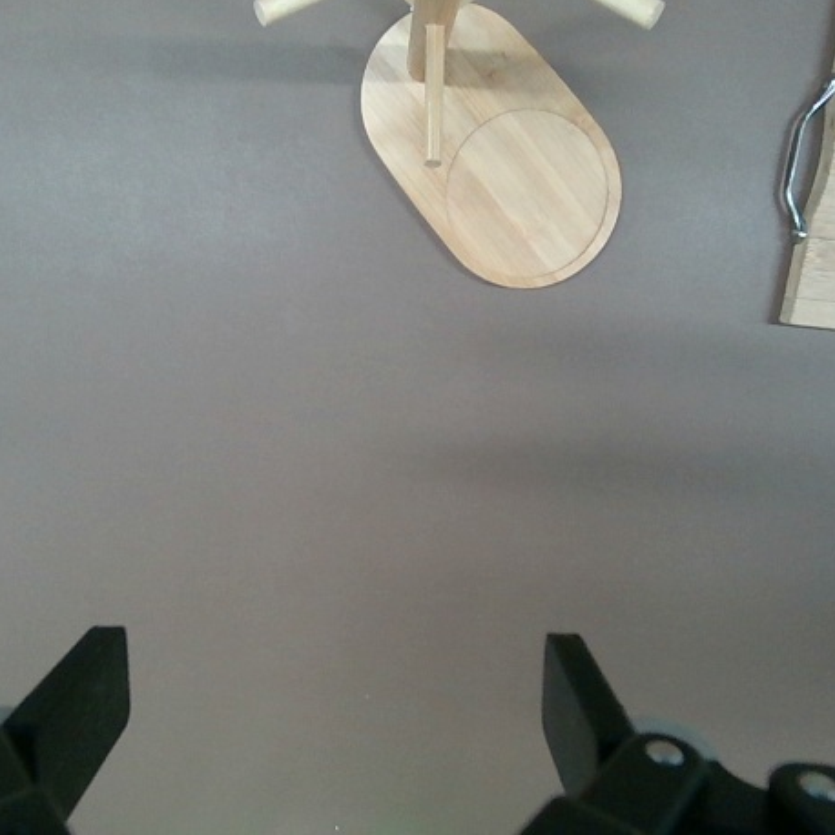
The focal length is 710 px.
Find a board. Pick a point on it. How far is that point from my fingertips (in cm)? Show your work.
Where the fingertips would meet: at (336, 672), depth ≈ 16.4 cm
Board: at (524, 195), depth ≈ 51.7 cm
Ahead = object depth - fingertip depth = 51.7 - 16.4 = 35.3 cm
Right of the fingertips ≈ 11.5 cm
Down from the fingertips ≈ -21.6 cm
Distance = √(ahead² + right² + down²) = √(35.3² + 11.5² + (-21.6)²) = 43.0 cm
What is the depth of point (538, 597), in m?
0.59
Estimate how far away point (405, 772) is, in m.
0.63
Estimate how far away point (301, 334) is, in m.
0.55
